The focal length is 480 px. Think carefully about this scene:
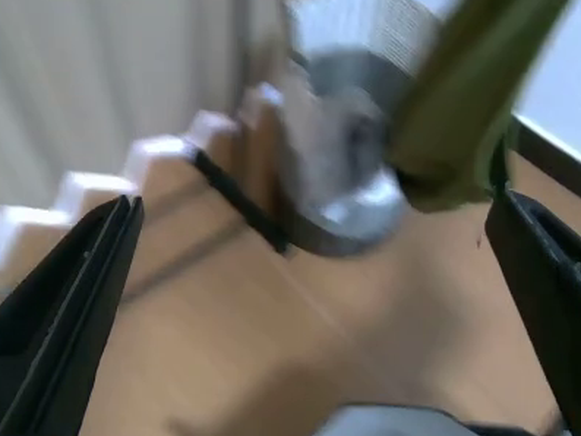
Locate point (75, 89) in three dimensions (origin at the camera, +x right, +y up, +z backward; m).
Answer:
(-0.435, 0.260, -0.968)

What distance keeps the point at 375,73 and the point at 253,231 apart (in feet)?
1.575

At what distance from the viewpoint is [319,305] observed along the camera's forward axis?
3.497 ft

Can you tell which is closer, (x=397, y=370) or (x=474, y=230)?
(x=397, y=370)

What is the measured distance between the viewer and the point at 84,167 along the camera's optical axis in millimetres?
1154

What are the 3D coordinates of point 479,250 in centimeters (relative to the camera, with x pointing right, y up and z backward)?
(47.1, -8.1, -120.5)

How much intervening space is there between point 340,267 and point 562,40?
2.631 feet

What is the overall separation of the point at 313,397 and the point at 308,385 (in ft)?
0.083

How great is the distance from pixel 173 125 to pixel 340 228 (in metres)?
0.548

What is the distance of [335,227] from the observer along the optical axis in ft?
3.222

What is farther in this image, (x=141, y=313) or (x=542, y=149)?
(x=542, y=149)

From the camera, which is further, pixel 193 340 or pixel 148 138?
pixel 148 138

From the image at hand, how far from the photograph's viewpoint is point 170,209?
46.31 inches

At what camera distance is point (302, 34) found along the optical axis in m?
1.027

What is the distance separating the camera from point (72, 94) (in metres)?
0.976

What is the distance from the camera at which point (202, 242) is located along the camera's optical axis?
113.3 cm

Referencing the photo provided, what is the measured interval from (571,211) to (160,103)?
3.647ft

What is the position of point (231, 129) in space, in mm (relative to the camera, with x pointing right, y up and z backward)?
(-163, 251, -1358)

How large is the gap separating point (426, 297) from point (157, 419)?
2.083 feet

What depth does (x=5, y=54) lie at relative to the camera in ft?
2.732

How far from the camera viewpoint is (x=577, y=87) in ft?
4.148
